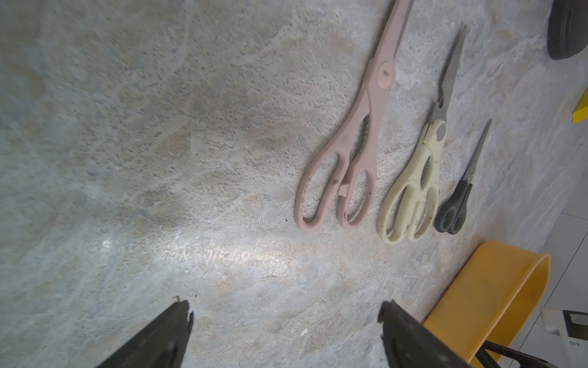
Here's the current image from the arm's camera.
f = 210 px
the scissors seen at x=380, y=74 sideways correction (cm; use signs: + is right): 6.8
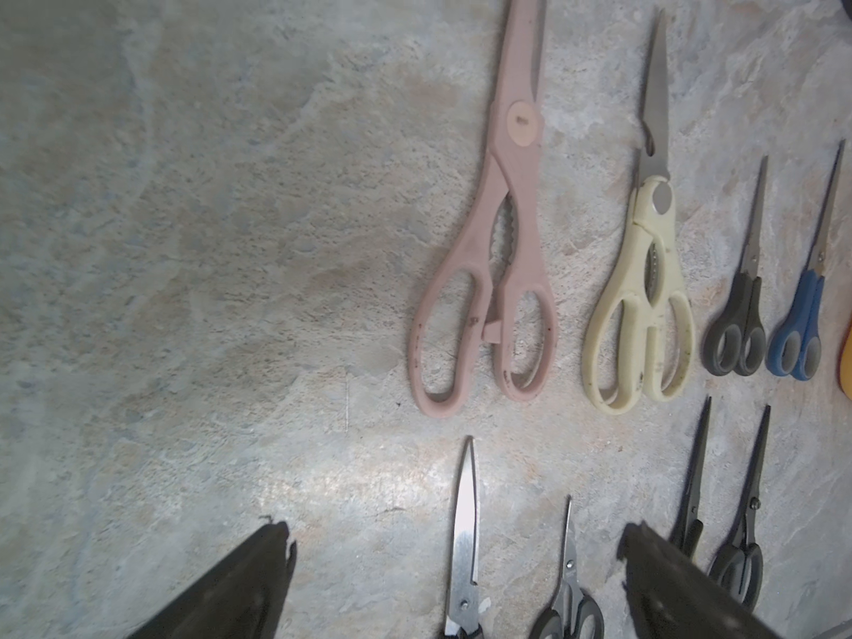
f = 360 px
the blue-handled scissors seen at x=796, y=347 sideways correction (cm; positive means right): 25.7
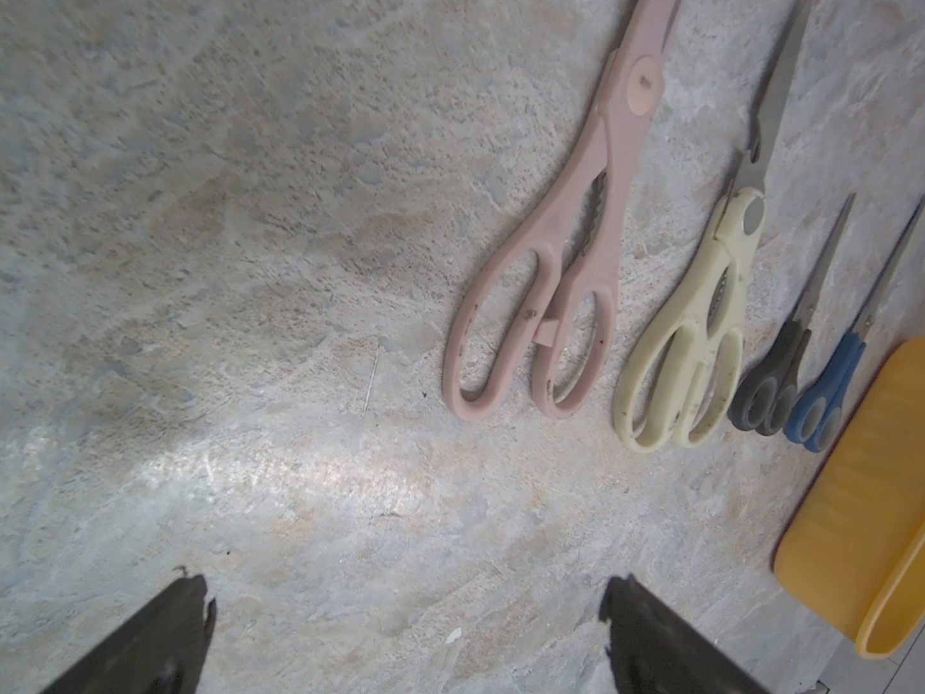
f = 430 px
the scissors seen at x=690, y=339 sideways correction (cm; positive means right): 13.1
